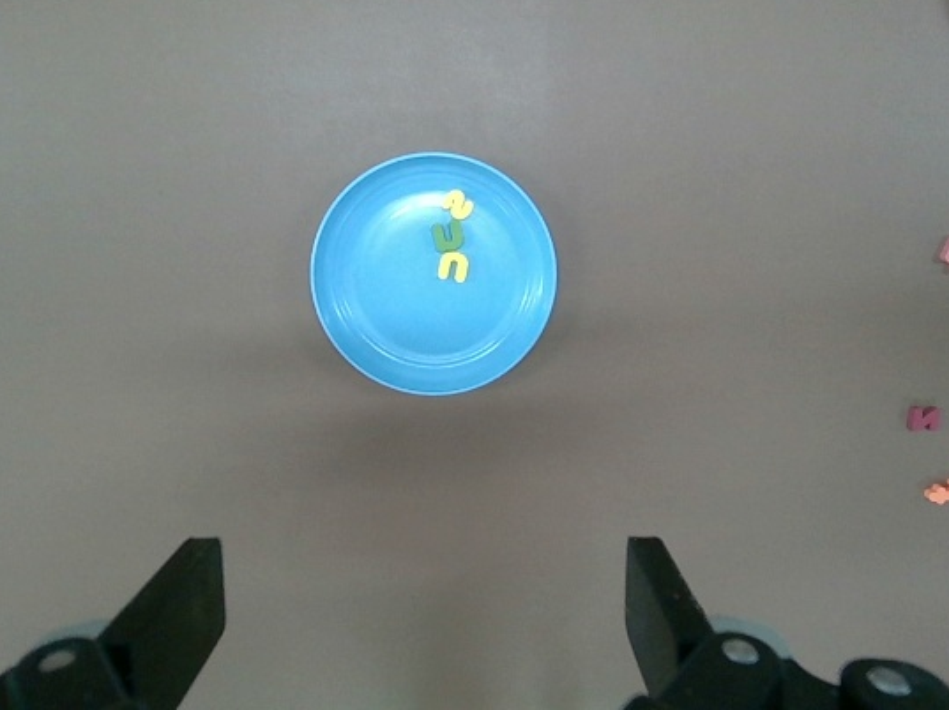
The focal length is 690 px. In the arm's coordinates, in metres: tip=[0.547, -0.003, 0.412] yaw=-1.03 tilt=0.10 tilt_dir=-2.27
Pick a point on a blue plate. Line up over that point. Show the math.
Blue plate: at (435, 276)
Where the gripper would land: (441, 278)
Gap right in the image ≈ -0.005 m
Gap up in the image ≈ 0.002 m
Image right, in the arm's axes = (cos(yaw), sin(yaw)) = (cos(-1.03), sin(-1.03)) = (0.515, -0.857)
Image up, in the arm's axes = (-sin(yaw), cos(yaw)) = (0.857, 0.515)
Move = gap right * image right + gap up * image up = -0.005 * (0.515, -0.857) + 0.002 * (0.857, 0.515) = (-0.001, 0.005) m
New position = tip + move = (0.547, -0.003) + (-0.001, 0.005) = (0.546, 0.002) m
Distance to move = sqrt((-0.001)^2 + 0.005^2) = 0.005 m
Lined up already (within 0.02 m)? 0.005 < 0.02, so yes
